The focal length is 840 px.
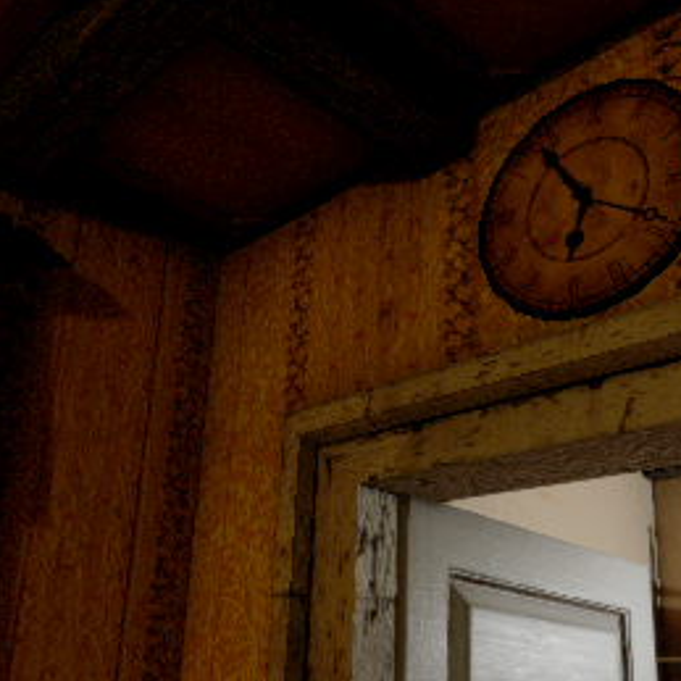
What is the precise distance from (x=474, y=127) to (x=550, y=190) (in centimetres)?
30

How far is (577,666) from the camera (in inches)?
83.7

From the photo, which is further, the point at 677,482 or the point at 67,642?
the point at 677,482

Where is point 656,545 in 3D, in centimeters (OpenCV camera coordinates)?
(149, 100, 401)

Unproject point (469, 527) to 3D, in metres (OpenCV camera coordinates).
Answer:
(0.30, 0.45, 1.95)

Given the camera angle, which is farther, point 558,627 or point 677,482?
point 677,482

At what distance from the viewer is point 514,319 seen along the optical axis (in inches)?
64.5

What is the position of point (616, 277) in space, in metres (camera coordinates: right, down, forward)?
(0.47, -0.10, 1.50)

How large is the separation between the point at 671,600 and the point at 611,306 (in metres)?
2.89

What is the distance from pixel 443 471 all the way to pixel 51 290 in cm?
106

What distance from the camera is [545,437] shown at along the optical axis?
4.87ft

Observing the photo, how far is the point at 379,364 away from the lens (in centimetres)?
186

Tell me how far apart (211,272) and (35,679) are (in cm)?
120

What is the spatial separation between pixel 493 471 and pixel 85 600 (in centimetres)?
99

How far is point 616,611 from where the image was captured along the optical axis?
7.74ft

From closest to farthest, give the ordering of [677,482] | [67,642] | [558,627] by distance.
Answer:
[67,642] → [558,627] → [677,482]

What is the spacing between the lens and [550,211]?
1.66 metres

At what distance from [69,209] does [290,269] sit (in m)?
0.58

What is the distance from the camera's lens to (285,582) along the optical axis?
5.80 feet

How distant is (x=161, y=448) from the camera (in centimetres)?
215

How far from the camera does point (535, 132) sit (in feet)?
5.75

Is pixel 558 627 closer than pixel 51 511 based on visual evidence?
No

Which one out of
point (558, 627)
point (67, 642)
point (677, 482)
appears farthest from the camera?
point (677, 482)
